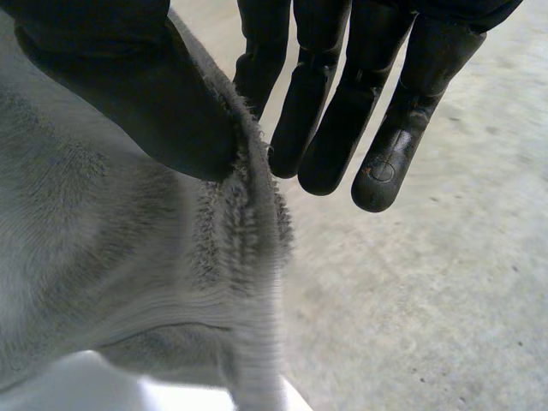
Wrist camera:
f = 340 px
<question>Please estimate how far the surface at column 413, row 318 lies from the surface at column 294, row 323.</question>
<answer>~22.4 centimetres</answer>
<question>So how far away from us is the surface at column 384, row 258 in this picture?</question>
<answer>~62.9 centimetres</answer>
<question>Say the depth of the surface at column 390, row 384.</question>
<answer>~63.6 centimetres</answer>
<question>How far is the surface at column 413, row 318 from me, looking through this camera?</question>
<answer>~62.3 centimetres</answer>
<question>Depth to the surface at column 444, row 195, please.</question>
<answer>~60.3 centimetres</answer>
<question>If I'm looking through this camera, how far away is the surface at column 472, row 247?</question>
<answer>~59.6 centimetres</answer>
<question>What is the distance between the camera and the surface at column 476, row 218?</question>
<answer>~59.3 centimetres</answer>
